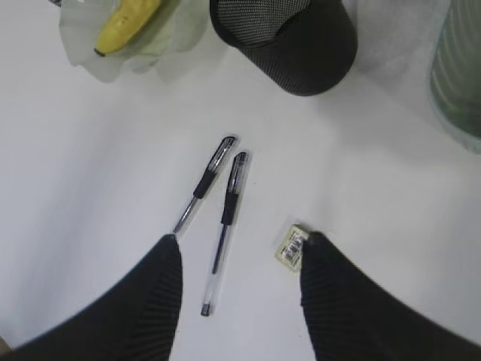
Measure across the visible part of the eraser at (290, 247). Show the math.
Physical span ~ 3.5 cm
Edges: (286, 265), (298, 224)
Span in the image = sqrt((298 - 286)**2 + (265 - 224)**2) = 43 px
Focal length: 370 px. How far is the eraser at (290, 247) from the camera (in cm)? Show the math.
Depth = focal length * physical span / span in the image = 370 * 3.5 / 43 = 30.1 cm
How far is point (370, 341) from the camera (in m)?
0.064
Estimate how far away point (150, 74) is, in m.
0.436
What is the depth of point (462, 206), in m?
0.259
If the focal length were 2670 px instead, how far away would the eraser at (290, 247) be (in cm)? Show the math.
Depth = focal length * physical span / span in the image = 2670 * 3.5 / 43 = 217.3 cm
